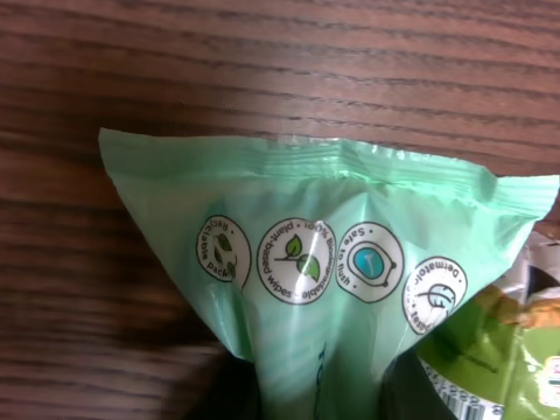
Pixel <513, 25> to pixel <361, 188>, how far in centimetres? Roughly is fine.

Roughly 7 centimetres.

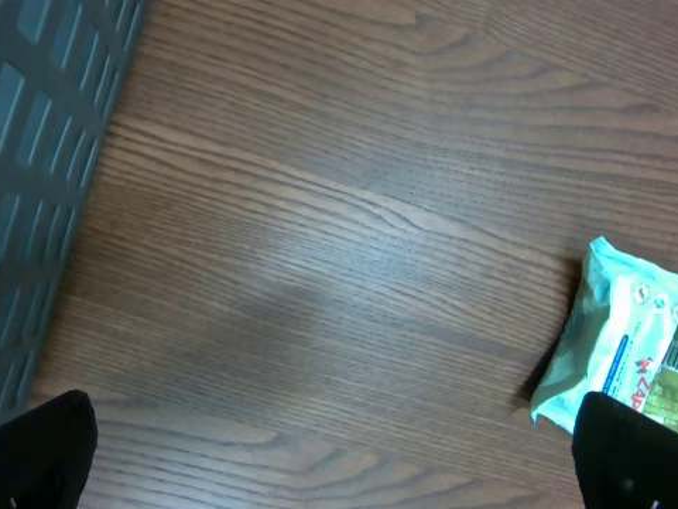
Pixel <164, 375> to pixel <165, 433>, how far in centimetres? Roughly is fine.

Roughly 4 centimetres.

